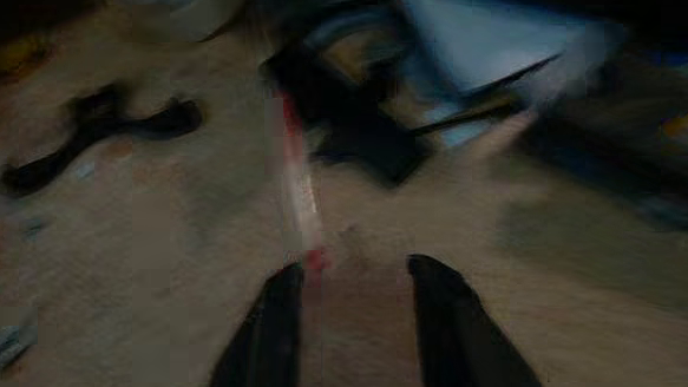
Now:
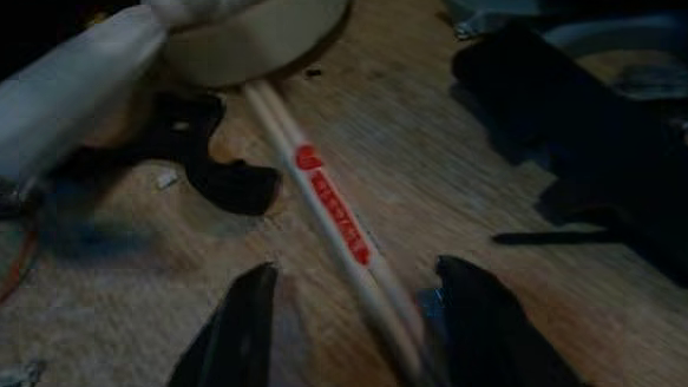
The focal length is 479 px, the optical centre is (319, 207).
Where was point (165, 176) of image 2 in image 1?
[93, 175]
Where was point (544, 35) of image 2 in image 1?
[312, 45]
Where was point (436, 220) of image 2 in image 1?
[269, 165]
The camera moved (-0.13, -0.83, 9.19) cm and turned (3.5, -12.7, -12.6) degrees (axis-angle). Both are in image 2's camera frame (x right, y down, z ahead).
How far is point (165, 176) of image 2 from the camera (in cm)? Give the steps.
Match in image 1: (93, 175)
Lens distortion: small
With the camera's turn undone = (93, 175) rotated by (-3.5, 12.7, 12.6) degrees = (220, 172)
Parallax in x = 220 − 165 = 55 px
Pixels from centre = 220 − 319 = -99 px
Depth = (focal length × move right − pixels from centre × move ahead) / parallax = (479 × (-0.13) − (-99) × 9.19) / 55 = (-62.27 − (-909.81)) / 55 = 847.54 / 55 = 15.4 cm
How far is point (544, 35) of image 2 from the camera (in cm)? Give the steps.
Match in image 1: (312, 45)
Lens distortion: small
With the camera's turn undone = (312, 45) rotated by (-3.5, 12.7, 12.6) degrees = (451, 87)
Parallax in x = 451 − 544 = -93 px
Pixels from centre = 451 − 319 = 132 px
Depth = (focal length × move right − pixels from centre × move ahead) / parallax = (479 × (-0.13) − 132 × 9.19) / (-93) = (-62.27 − 1213.08) / (-93) = -1275.35 / (-93) = 13.7 cm
